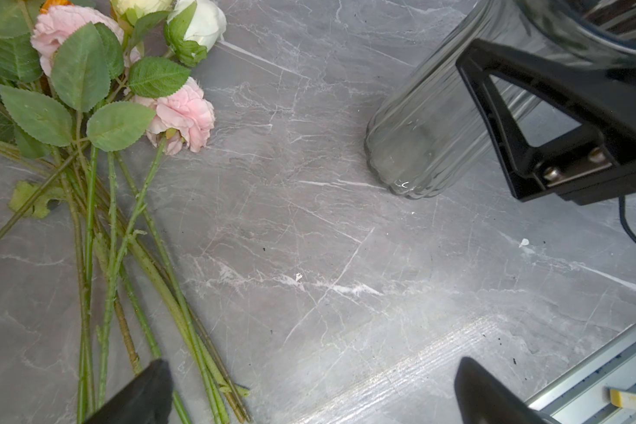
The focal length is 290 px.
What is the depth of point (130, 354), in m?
0.249
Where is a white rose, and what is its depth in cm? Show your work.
Location: (197, 25)
Edge pixels: (172, 49), (212, 2)
Size in the image = √((212 - 172)² + (49 - 2)²) = 62 px
Actual size ≈ 5.8 cm
Distance = focal length × actual size / size in the image = 290 × 5.8 / 62 = 27.1 cm
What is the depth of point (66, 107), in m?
0.237
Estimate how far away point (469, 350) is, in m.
0.291
